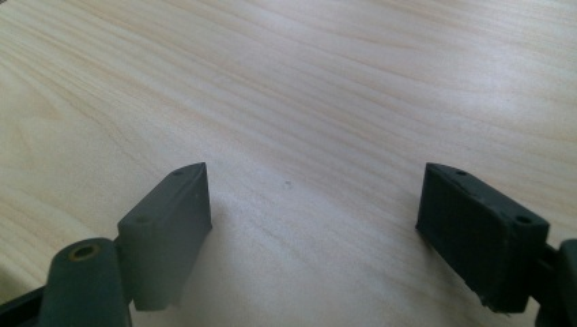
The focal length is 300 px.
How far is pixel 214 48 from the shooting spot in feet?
0.490

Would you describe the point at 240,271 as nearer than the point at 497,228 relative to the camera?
No

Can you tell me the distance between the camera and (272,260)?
98 mm

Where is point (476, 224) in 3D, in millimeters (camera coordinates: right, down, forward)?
(44, 14, 69)

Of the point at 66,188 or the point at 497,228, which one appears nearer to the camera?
the point at 497,228

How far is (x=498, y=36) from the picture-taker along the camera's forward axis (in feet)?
0.501

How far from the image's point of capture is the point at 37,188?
11.1cm

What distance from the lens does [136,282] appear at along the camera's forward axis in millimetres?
63

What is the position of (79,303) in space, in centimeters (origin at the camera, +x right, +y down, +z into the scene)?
(-3.2, 2.2, 4.6)

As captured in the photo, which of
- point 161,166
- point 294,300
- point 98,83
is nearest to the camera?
point 294,300

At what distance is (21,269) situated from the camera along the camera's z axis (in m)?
0.097

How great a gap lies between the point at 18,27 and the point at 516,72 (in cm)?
25.6

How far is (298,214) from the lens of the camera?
0.106m

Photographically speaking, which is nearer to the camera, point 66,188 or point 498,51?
point 66,188

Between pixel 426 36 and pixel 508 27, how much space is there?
0.046m

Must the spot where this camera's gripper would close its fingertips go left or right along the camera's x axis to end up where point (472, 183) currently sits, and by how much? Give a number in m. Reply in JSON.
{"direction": "right", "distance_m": 0.039}

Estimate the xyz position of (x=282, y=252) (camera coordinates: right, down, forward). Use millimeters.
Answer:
(-2, 30, 99)

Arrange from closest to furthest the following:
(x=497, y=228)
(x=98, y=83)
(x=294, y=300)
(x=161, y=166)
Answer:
(x=497, y=228)
(x=294, y=300)
(x=161, y=166)
(x=98, y=83)

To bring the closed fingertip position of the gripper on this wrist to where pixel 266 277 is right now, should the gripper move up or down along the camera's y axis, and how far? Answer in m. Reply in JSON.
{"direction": "down", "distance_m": 0.030}

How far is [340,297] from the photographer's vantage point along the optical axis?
0.092 m

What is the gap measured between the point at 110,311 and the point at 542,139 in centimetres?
15.5

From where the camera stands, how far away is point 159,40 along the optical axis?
0.153 metres

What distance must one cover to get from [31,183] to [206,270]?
0.256 feet

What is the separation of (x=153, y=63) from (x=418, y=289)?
0.487 feet

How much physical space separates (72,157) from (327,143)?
103mm

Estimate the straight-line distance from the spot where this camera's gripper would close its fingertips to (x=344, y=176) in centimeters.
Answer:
1.3

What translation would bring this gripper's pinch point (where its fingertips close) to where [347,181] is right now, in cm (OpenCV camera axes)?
(1.4, 0.1, 0.0)
